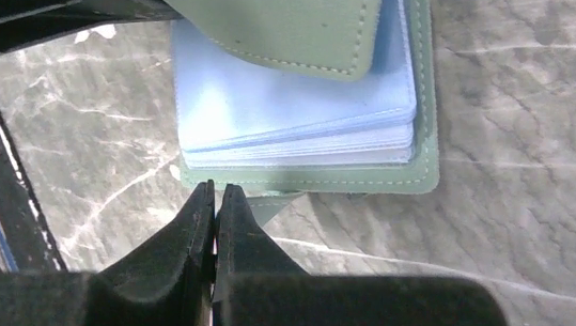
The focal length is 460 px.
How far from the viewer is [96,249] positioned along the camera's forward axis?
0.273 m

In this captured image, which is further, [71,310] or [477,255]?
[477,255]

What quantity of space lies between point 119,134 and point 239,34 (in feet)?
0.421

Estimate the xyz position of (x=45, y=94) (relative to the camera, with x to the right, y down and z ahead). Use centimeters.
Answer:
(-14.3, -4.0, 25.7)

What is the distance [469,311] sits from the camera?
3.4 centimetres

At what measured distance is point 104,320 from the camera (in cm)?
3.6

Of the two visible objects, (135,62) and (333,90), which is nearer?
(333,90)

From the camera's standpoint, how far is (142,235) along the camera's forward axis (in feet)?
0.807

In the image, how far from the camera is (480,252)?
159 mm

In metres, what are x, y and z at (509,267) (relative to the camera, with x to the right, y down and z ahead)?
(0.069, 0.033, 0.156)

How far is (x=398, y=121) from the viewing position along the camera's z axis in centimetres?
13.2

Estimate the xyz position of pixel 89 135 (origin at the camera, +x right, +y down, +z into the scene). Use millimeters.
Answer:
(-110, -15, 246)

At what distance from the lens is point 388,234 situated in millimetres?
173

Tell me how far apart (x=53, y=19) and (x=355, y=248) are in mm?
140

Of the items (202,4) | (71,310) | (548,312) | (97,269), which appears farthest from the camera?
(97,269)

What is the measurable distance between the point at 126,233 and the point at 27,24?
13.4 centimetres

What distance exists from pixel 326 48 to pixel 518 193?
75mm

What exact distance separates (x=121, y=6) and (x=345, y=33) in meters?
0.085

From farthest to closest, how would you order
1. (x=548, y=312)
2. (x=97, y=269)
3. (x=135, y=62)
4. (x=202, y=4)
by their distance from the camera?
1. (x=97, y=269)
2. (x=135, y=62)
3. (x=548, y=312)
4. (x=202, y=4)

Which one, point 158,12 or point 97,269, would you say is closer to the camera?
point 158,12

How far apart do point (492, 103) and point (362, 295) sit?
4.96 inches

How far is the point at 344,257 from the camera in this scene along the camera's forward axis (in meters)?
0.185

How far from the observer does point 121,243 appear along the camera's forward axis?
258mm
